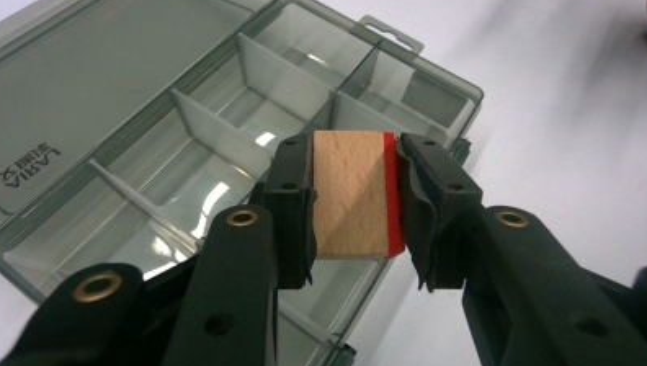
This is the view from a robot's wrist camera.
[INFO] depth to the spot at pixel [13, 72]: 21.5 cm
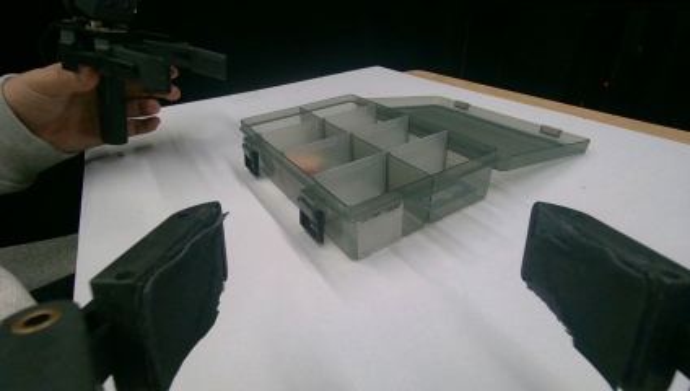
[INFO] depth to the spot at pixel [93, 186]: 31.9 cm
